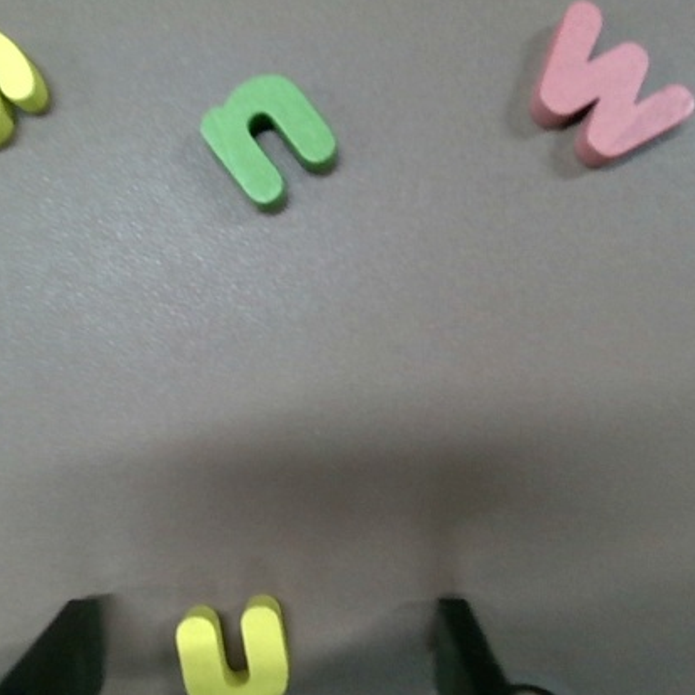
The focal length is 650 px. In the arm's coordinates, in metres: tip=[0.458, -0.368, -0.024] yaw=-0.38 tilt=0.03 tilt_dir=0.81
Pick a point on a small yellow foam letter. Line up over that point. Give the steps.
Small yellow foam letter: at (221, 690)
Spot straight below the gripper: (268, 620)
Error right in the picture ≈ -0.009 m
Error up in the picture ≈ -0.006 m
Picture right, in the arm's axes = (cos(yaw), sin(yaw)) = (cos(-0.38), sin(-0.38)) = (0.929, -0.371)
Picture up, in the arm's axes = (-sin(yaw), cos(yaw)) = (0.371, 0.929)
Move = error right × picture right + error up × picture up = -0.009 × (0.929, -0.371) + (-0.006) × (0.371, 0.929) = (-0.011, -0.002) m
Target = tip + move = (0.458, -0.368) + (-0.011, -0.002) = (0.447, -0.370) m
Distance to move = √((-0.011)² + (-0.002)²) = 0.011 m
Lined up already (within 0.02 m)? 0.011 < 0.02, so yes
